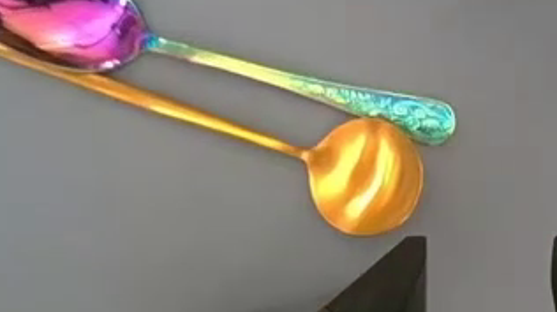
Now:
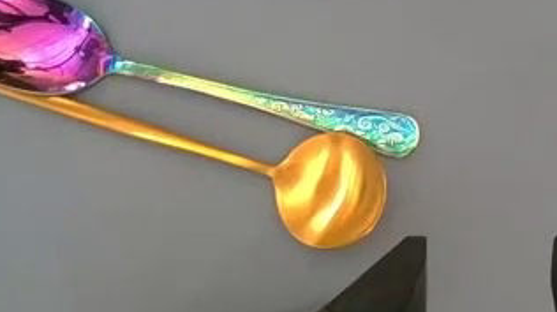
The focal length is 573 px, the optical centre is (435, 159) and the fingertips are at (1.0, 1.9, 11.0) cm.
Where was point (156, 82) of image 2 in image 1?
[191, 61]
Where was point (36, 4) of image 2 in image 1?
out of view
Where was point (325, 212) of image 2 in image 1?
[360, 199]
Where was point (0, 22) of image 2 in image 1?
out of view
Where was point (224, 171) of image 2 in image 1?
[259, 155]
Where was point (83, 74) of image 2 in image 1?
[119, 52]
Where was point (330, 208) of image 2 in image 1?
[365, 195]
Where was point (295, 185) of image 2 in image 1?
[330, 171]
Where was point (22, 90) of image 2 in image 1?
[58, 67]
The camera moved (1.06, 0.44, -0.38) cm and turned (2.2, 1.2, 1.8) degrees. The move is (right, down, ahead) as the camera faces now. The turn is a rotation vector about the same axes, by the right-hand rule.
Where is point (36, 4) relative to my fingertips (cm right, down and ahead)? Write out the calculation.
Match in image 1: out of view, so can't triangulate
Depth by eye ≈ 22.0 cm
Right of the camera ≈ -15.5 cm
Down from the camera ≈ -6.0 cm
Offset = (right, down, depth) − fingertips = (-15.5, -6.0, 22.0) − (1.0, 1.9, 11.0) = (-16.5, -7.9, 11.0) cm
Between the fingers? no
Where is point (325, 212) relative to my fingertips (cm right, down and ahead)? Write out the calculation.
Match in image 1: (360, 199)
Lens distortion: small
Corrected for the turn = (360, 199) rotated by (-2.2, -1.2, -1.8) degrees = (349, 224)
Disparity in x = 349 − 325 = 24 px
Pixels from centre = 349 − 435 = -86 px
Depth = (focal length × move right − pixels from centre × move ahead) ÷ disparity = (573 × 1.06 − (-86) × (-0.38)) ÷ 24 = (607.38 − 32.68) ÷ 24 = 574.7 ÷ 24 = 23.9 cm
Right of the camera = (x − centre x) × depth ÷ focal length = (325 − 435) × 23.9 ÷ 573 = -4.6 cm
Down from the camera = (y − centre y) × depth ÷ focal length = (212 − 159) × 23.9 ÷ 573 = 2.2 cm
Offset = (right, down, depth) − fingertips = (-4.6, 2.2, 23.9) − (1.0, 1.9, 11.0) = (-5.6, 0.3, 12.9) cm
Between the fingers? no
